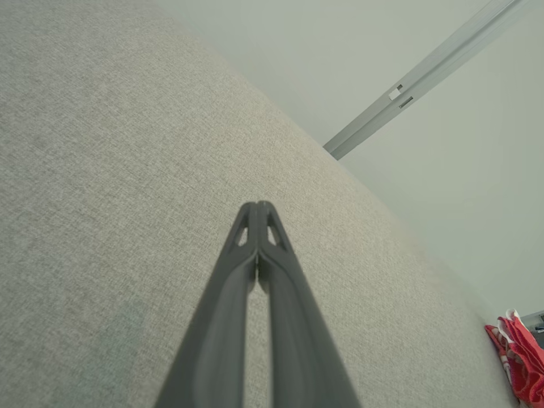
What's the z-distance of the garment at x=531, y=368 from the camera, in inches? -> 15.9
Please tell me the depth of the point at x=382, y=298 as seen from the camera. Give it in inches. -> 11.7
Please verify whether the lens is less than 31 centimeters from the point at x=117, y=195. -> Yes.
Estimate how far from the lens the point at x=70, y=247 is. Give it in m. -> 0.133
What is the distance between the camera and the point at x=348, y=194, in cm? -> 39.8
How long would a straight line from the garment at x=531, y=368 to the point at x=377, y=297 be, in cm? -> 32.1
